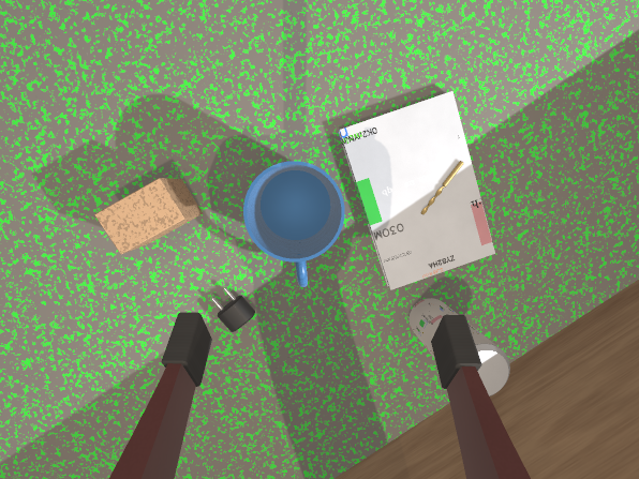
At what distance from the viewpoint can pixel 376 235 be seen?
0.400m

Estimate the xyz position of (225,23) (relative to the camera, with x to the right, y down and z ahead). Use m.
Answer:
(-0.103, -0.238, 0.370)

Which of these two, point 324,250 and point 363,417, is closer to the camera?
point 324,250

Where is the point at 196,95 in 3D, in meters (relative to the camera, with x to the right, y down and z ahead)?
(-0.138, -0.162, 0.380)

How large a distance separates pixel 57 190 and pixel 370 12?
407 mm

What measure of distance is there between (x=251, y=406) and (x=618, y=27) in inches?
25.30

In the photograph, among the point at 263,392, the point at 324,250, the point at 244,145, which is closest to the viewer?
the point at 324,250

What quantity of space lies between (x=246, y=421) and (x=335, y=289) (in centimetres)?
20.9

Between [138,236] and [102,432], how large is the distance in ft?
0.934

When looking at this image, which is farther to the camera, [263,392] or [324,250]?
[263,392]

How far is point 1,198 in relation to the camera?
1.261 ft

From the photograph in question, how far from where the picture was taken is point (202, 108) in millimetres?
382

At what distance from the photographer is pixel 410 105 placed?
1.244 feet

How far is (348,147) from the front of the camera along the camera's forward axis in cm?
38.3

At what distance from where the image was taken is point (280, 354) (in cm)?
43.3

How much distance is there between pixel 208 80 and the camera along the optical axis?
0.378 m

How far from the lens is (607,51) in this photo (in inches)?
15.70
